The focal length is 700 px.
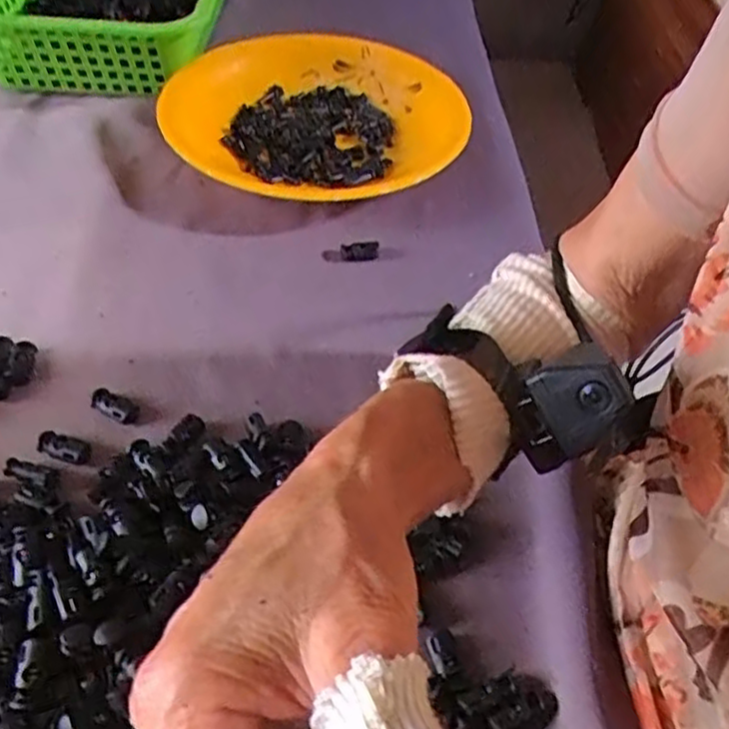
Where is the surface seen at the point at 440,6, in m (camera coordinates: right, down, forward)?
(0.136, -0.637, 1.245)

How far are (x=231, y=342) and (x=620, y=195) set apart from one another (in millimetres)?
249

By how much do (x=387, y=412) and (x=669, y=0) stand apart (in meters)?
1.227

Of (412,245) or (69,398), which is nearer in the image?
(69,398)

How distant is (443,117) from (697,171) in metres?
0.368

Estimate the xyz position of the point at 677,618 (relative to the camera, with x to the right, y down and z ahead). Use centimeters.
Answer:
(12.7, 10.3, 28.4)

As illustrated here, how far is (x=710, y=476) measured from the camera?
0.906 feet

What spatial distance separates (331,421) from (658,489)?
18.3 cm

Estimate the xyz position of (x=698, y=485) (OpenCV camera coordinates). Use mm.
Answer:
(134, 49, 281)

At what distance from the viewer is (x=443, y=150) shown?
21.83 inches

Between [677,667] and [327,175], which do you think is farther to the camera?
[327,175]

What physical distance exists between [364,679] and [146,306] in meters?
0.361

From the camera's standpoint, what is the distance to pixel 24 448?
37.9 cm

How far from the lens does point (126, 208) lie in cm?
52.7

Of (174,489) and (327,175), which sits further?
(327,175)

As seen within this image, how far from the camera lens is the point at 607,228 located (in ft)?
1.029

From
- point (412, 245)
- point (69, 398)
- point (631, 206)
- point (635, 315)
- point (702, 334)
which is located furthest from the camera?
point (412, 245)

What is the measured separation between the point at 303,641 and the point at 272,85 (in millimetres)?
577

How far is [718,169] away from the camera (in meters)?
0.258

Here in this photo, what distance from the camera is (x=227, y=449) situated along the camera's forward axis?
38.3 cm

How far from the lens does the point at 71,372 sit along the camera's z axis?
419 millimetres

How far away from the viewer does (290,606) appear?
0.159 meters

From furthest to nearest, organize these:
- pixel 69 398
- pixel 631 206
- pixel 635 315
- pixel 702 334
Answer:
pixel 69 398
pixel 635 315
pixel 631 206
pixel 702 334
